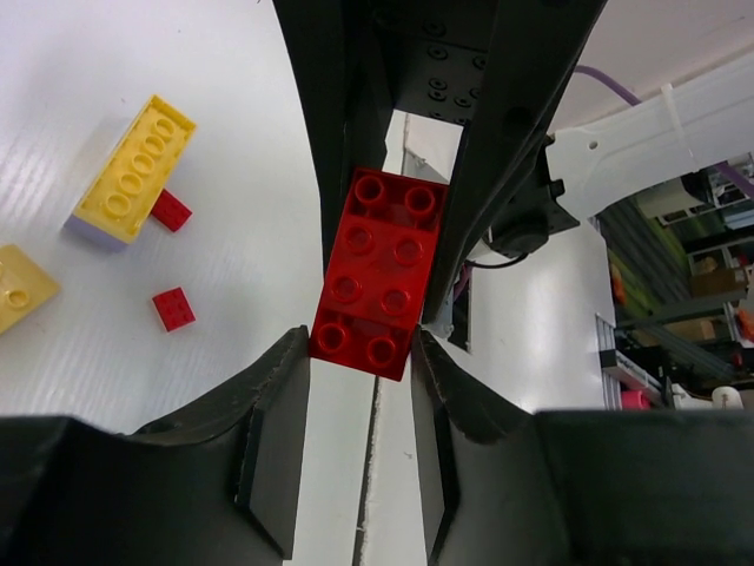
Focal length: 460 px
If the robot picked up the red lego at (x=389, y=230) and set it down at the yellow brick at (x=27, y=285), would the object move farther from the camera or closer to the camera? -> Farther
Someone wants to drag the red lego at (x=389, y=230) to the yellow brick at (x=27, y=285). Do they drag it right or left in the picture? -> Left
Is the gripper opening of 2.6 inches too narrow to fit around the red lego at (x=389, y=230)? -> No
